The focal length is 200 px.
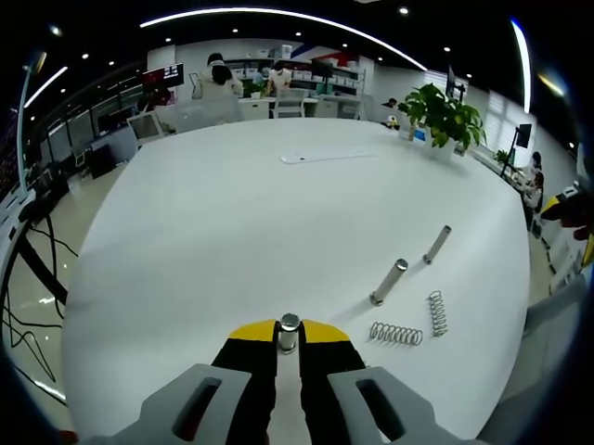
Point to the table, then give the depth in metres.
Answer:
[223,204], 0.291 metres

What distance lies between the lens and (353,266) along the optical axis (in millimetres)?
212

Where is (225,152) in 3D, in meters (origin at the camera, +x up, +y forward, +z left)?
(0.211, 0.473, 0.178)

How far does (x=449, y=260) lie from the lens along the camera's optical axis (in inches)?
8.65

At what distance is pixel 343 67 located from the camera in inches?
168.89

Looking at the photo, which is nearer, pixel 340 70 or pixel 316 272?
pixel 316 272

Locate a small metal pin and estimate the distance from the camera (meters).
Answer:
[290,324], 0.106 meters

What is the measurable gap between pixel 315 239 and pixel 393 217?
0.15 meters

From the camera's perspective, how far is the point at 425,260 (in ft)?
0.72

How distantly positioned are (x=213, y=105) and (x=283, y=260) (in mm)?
1151

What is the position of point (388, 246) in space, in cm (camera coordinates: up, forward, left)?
(-1.9, 23.8, -12.7)

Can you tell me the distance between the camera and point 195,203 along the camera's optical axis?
0.29m

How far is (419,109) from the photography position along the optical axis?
561mm

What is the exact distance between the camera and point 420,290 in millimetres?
185

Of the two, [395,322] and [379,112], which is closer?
[395,322]

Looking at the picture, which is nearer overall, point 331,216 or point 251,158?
point 331,216

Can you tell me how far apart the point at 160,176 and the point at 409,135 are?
1.03 metres

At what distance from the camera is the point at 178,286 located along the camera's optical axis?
0.18 metres

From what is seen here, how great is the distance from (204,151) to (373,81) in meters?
7.43
